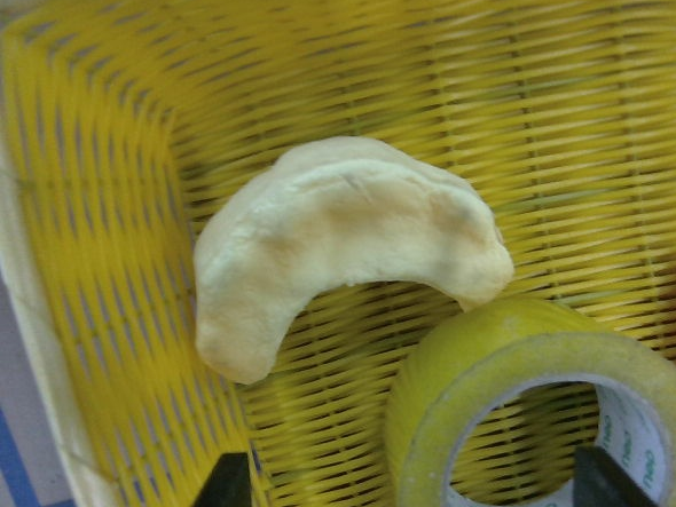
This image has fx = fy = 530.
find the forward offset of the croissant at (343, 222) from the fingertips along the approach axis 2.1 centimetres
From the jaws, how far left or right is the croissant at (343, 222)? left by 2.1 centimetres
